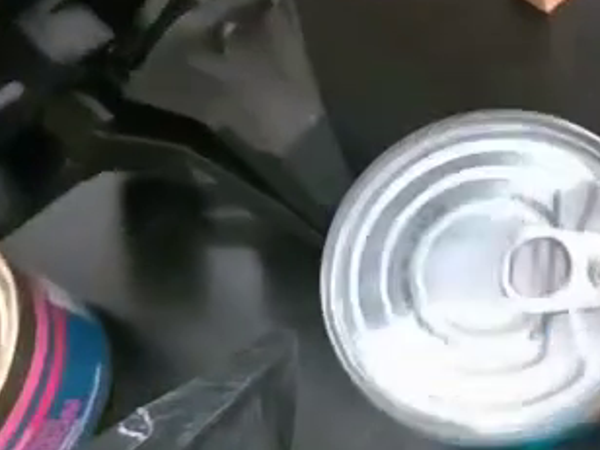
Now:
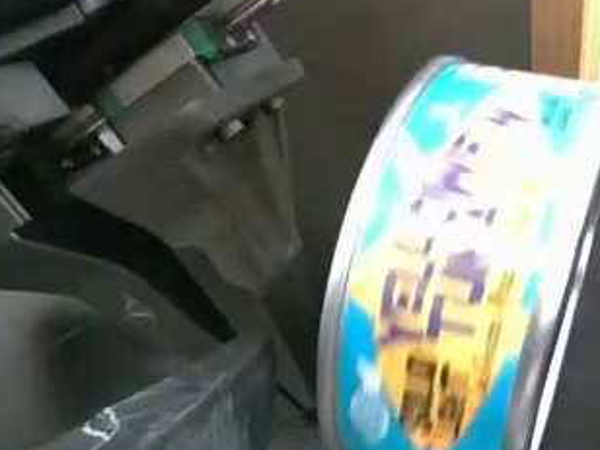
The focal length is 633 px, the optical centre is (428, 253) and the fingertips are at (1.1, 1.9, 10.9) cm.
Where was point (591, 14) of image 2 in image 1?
out of view
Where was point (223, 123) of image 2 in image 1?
[215, 27]
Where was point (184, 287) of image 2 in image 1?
[230, 157]
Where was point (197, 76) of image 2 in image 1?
out of view
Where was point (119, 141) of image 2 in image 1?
[152, 51]
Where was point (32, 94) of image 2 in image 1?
[83, 27]
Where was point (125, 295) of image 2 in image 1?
[191, 167]
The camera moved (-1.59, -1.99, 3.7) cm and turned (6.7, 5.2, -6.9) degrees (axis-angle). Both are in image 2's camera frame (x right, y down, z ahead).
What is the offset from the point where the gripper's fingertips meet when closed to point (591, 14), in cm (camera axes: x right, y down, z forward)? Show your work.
Same point in image 1: out of view, so can't triangulate
Estimated depth ≈ 15.6 cm
Right of the camera = (x − centre x) × depth / focal length = (591 − 428) × 15.6 / 633 = 4.0 cm
Down from the camera = (y − centre y) × depth / focal length = (14 − 253) × 15.6 / 633 = -5.9 cm
Offset = (right, down, depth) − fingertips = (4.0, -5.9, 15.6) − (1.1, 1.9, 10.9) = (2.9, -7.8, 4.7) cm
Is that point where the fingertips would close? no
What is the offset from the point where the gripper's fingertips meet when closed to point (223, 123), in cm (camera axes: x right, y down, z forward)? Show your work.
Same point in image 1: (215, 27)
Lens distortion: small
With the camera's turn undone = (215, 27) rotated by (-6.7, -5.2, 6.9) degrees = (183, 74)
Shift in y = 74 − 123 = -49 px
Pixels from centre = 74 − 253 = -179 px
Depth = (focal length × move down − pixels from centre × move ahead) / shift = (633 × (-1.99) − (-179) × 3.7) / (-49) = (-1259.67 − (-662.3)) / (-49) = -597.37 / (-49) = 12.2 cm
Right of the camera = (x − centre x) × depth / focal length = (223 − 428) × 12.2 / 633 = -4.0 cm
Down from the camera = (y − centre y) × depth / focal length = (123 − 253) × 12.2 / 633 = -2.5 cm
Offset = (right, down, depth) − fingertips = (-4.0, -2.5, 12.2) − (1.1, 1.9, 10.9) = (-5.1, -4.4, 1.3) cm
Is that point where the fingertips would close? no
